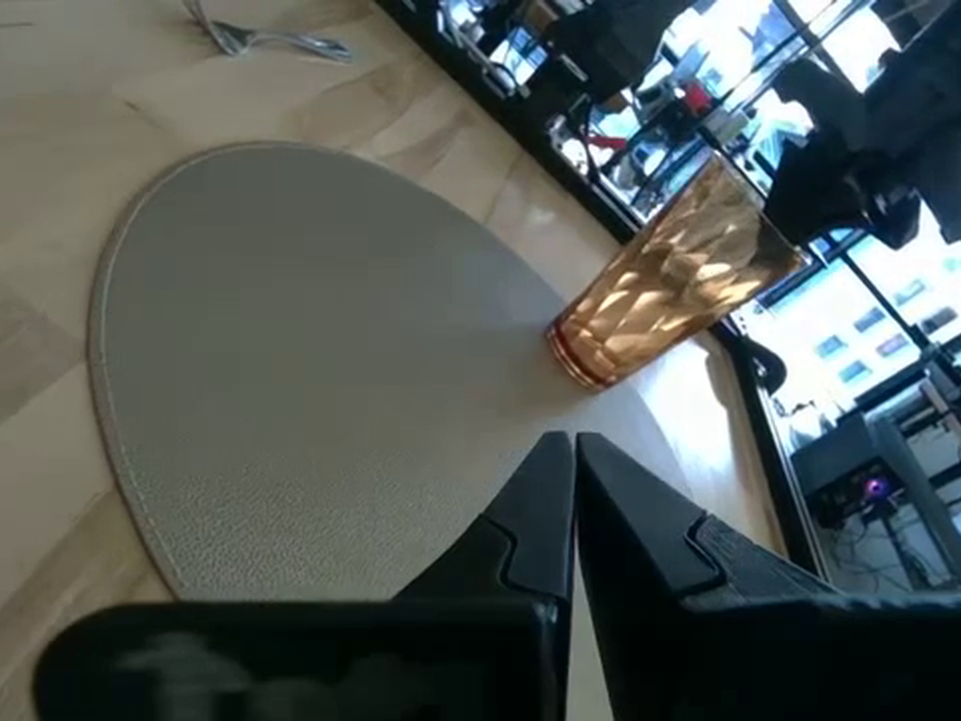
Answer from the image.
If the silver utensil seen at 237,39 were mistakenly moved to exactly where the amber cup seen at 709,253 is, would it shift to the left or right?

right

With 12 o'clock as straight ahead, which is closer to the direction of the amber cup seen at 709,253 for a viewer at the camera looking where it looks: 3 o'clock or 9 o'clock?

3 o'clock

